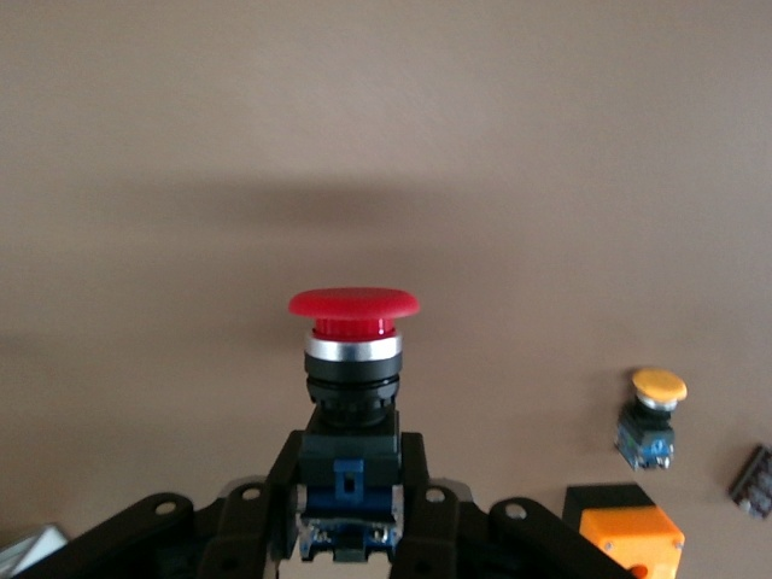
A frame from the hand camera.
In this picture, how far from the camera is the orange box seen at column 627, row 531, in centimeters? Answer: ~37.8 cm
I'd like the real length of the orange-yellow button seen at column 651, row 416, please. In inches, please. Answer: ~3.4 in
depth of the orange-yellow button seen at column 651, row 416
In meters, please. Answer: ~0.378 m
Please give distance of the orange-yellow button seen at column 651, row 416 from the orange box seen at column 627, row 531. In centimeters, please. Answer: ~9.6 cm
